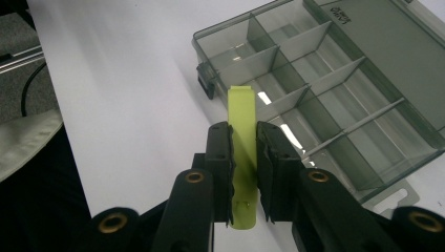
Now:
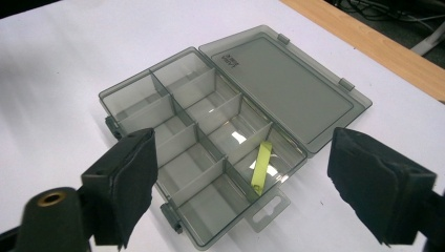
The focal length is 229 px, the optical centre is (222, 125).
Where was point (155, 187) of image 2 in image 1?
hidden
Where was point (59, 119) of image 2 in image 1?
[138, 58]
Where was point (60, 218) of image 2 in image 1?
on the gripper
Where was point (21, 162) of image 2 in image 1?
[101, 100]
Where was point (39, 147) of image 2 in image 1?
[118, 87]
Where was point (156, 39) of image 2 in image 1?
out of view
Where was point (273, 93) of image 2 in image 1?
[387, 63]
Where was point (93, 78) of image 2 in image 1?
[174, 16]
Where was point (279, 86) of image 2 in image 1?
[395, 55]
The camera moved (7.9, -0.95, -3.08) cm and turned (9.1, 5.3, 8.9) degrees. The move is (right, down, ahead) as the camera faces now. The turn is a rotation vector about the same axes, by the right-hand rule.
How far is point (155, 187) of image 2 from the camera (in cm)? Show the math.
In image 1: hidden, so can't triangulate
Estimated depth ≈ 23.8 cm
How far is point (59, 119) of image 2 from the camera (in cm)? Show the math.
In image 1: (138, 58)
Lens distortion: small
With the camera's turn undone = (138, 58) rotated by (-9.1, -5.3, -8.9) degrees = (109, 109)
Parallax in x = 109 - 59 = 50 px
Pixels from centre = 109 - 222 = -113 px
Depth = (focal length * move right - pixels from centre * move ahead) / parallax = (229 * 7.9 - (-113) * (-3.08)) / 50 = (1809.1 - 348.04) / 50 = 1461.06 / 50 = 29.2 cm
